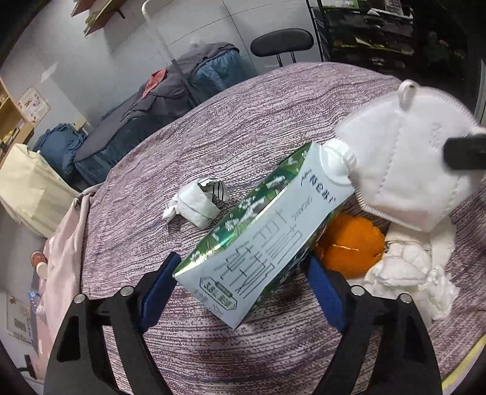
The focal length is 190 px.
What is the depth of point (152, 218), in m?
0.204
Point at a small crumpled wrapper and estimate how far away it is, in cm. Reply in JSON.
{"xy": [197, 200], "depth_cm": 13.0}
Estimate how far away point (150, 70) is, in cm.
103.2
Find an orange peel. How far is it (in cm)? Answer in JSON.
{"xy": [349, 246], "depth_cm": 10.9}
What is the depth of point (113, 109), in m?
1.419
